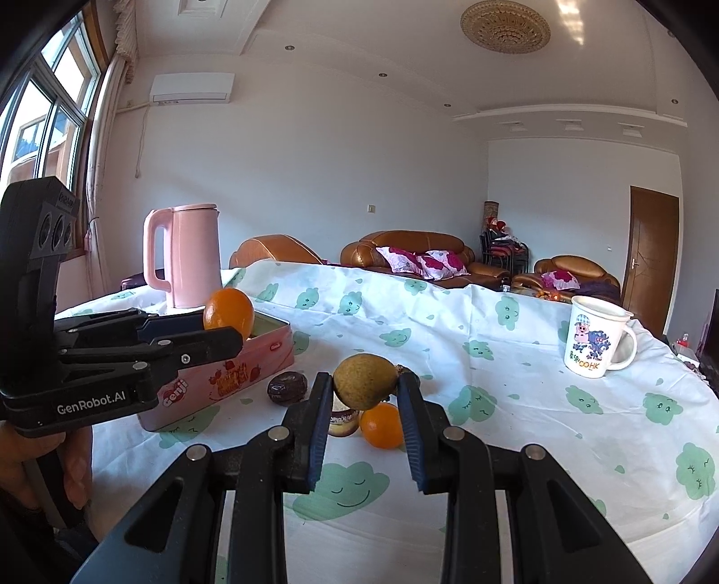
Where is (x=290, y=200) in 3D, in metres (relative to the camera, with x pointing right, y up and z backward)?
(-0.718, 1.076, -2.497)

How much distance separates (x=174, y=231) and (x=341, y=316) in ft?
1.264

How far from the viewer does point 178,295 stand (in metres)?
0.482

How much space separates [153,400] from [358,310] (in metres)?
0.422

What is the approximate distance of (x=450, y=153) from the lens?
3.536 meters

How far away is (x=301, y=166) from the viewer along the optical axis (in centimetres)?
246.1

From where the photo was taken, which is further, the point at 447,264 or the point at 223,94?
the point at 447,264

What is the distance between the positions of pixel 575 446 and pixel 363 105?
3.517 meters

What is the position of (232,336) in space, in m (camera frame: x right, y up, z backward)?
(-0.073, -0.015, -0.141)

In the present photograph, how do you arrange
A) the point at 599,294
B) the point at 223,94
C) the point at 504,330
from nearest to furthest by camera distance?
the point at 504,330 < the point at 223,94 < the point at 599,294

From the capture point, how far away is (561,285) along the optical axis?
270.7 centimetres

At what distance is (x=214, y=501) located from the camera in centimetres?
5.5

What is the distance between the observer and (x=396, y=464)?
0.177 metres

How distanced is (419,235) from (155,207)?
115.25 inches

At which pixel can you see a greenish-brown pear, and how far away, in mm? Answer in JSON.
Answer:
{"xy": [365, 381], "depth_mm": 114}

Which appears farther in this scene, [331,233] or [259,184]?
[331,233]

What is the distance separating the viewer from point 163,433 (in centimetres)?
17.2

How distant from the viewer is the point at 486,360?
33.3 cm
